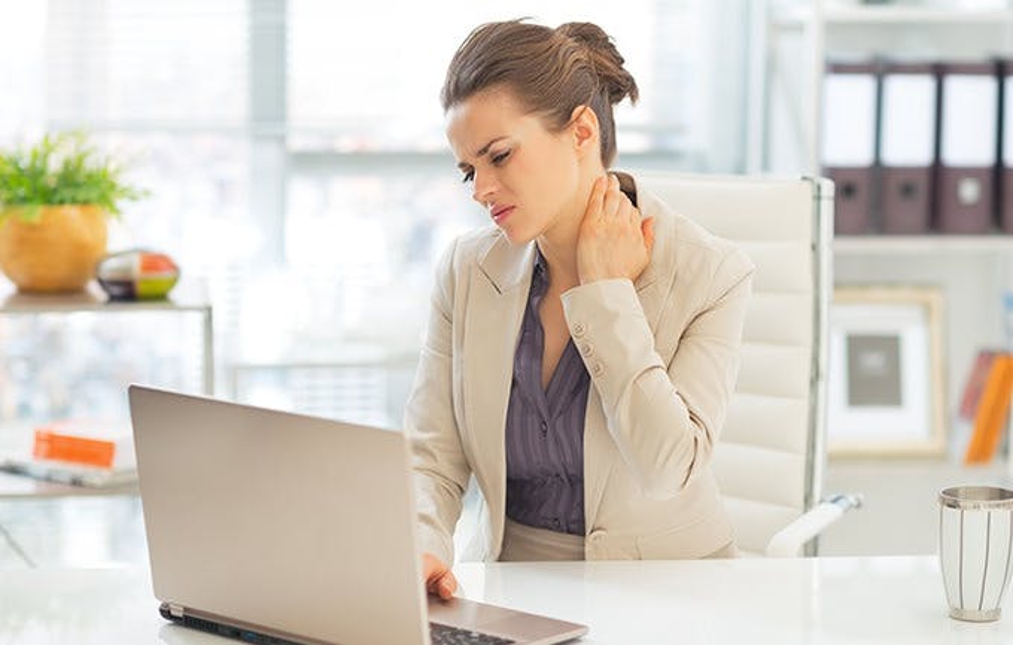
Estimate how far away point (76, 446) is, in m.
2.64
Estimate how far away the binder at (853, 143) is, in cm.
317.2
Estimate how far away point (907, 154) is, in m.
3.17
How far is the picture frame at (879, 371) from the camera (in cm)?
339.6
